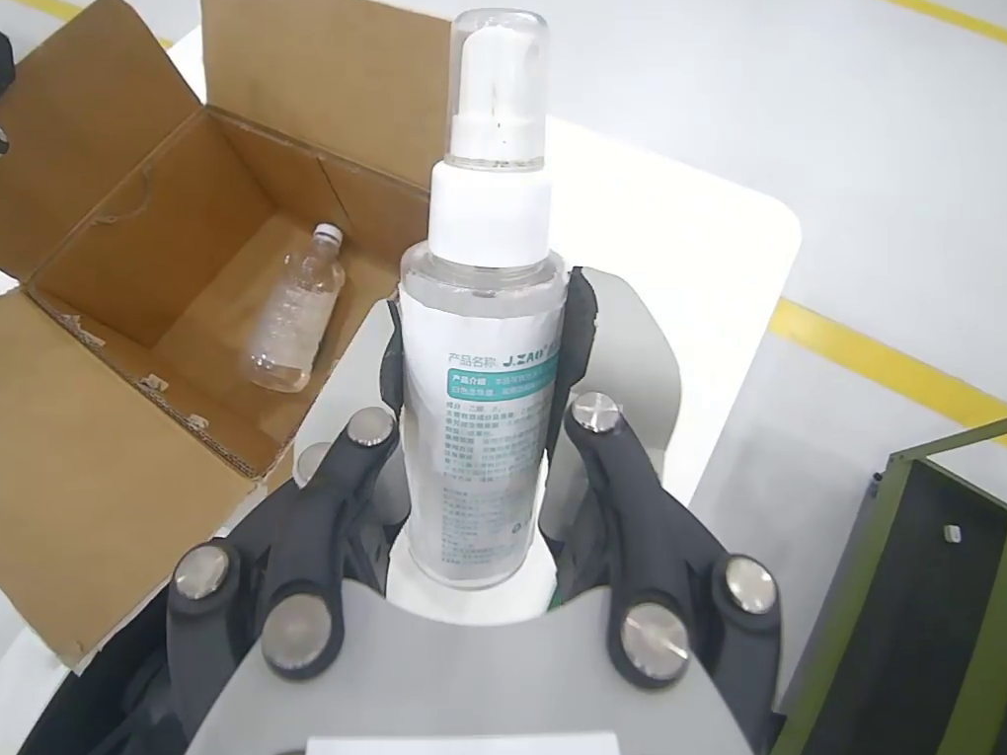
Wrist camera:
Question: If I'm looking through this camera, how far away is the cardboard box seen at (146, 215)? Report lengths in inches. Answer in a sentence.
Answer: The estimated depth of the cardboard box seen at (146, 215) from the camera is 17.8 inches.

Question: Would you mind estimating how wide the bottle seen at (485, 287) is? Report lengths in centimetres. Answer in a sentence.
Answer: The estimated width of the bottle seen at (485, 287) is 3.4 centimetres.

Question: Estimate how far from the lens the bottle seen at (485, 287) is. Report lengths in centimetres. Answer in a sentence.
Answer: The distance between the lens and the bottle seen at (485, 287) is 9.3 centimetres.

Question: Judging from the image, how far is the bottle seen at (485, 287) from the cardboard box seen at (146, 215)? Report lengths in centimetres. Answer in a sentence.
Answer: The actual distance between the bottle seen at (485, 287) and the cardboard box seen at (146, 215) is close to 49.6 centimetres.

